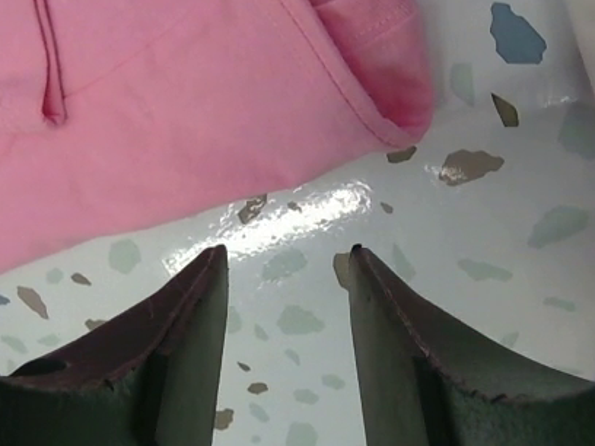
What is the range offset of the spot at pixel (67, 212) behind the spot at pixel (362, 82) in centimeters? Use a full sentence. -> Along the optical axis, the spot at pixel (67, 212) is offset behind the spot at pixel (362, 82) by 6.3 centimetres.
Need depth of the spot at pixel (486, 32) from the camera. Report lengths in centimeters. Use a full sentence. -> From the look of it, the spot at pixel (486, 32) is 17.2 centimetres from the camera.
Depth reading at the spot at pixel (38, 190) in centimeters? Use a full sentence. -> The distance between the lens and the spot at pixel (38, 190) is 24.8 centimetres.
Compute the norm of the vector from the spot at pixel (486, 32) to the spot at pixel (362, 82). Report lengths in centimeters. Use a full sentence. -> Taking depth into account, the spot at pixel (486, 32) and the spot at pixel (362, 82) are 4.1 centimetres apart.
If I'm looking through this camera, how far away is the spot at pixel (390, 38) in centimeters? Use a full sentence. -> Seen from the camera, the spot at pixel (390, 38) lies at a depth of 17.9 centimetres.
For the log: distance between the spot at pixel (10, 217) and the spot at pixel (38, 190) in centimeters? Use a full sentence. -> The distance of the spot at pixel (10, 217) from the spot at pixel (38, 190) is about 2.3 centimetres.
